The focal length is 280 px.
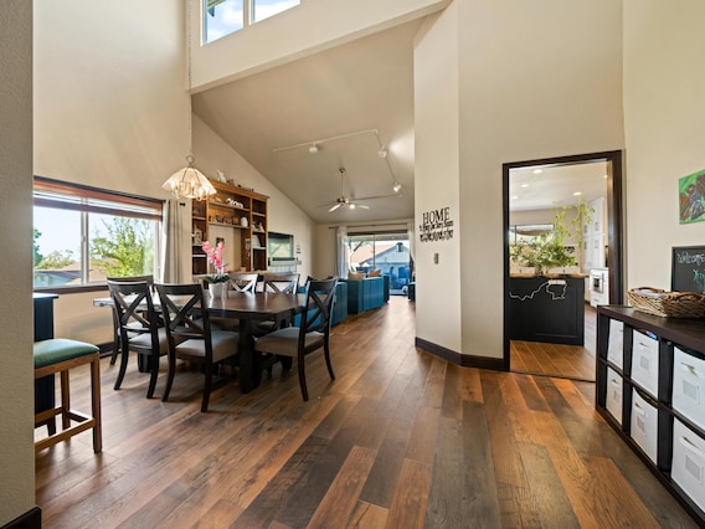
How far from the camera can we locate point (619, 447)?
60.2 inches

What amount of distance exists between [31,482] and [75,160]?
3429 millimetres

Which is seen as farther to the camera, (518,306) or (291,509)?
(518,306)

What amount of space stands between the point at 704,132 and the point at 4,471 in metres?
3.74

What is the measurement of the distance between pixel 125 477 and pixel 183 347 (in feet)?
2.95

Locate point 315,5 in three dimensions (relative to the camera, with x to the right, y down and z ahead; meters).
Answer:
(-0.42, -3.13, 3.43)

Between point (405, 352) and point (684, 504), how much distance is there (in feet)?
7.56

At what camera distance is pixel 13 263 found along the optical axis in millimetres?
1114

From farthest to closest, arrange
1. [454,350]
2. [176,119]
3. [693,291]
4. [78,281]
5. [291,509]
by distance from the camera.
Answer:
[176,119], [78,281], [454,350], [693,291], [291,509]

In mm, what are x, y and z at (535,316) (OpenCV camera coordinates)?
(2470, 691, 3622)

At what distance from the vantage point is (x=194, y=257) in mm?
5238

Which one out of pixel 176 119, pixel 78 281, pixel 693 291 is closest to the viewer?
pixel 693 291

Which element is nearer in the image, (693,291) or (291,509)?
(291,509)

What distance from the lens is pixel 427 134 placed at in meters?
3.25

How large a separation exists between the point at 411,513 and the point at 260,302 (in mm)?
1848

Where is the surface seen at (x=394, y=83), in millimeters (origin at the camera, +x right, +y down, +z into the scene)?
(640, -2674, 4131)

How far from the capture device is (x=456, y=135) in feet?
9.30

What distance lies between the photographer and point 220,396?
230cm

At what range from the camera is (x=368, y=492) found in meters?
1.30

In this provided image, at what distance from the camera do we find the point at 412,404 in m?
2.08

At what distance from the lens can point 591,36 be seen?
241cm

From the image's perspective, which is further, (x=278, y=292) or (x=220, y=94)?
(x=220, y=94)

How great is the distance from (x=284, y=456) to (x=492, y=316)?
218cm
